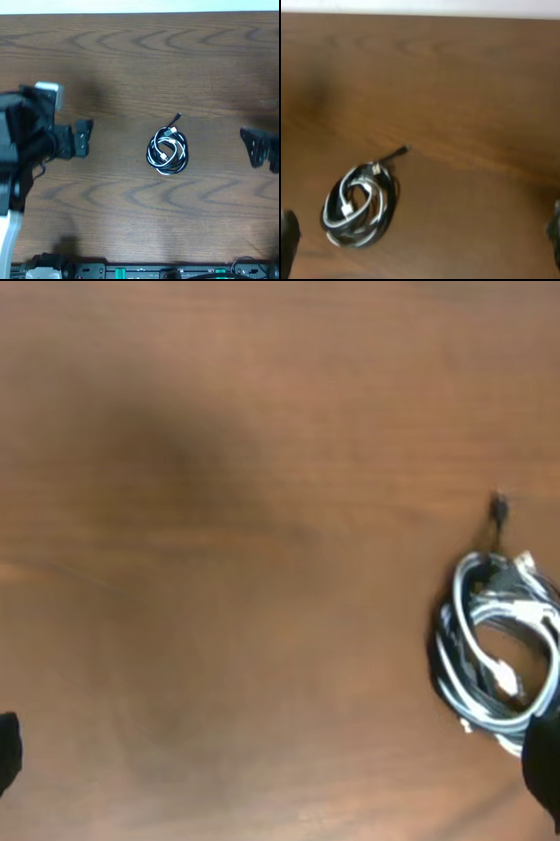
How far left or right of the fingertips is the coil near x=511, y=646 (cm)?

Right 16.4 centimeters.

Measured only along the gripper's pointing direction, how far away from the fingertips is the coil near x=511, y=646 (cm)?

24.0 centimeters.

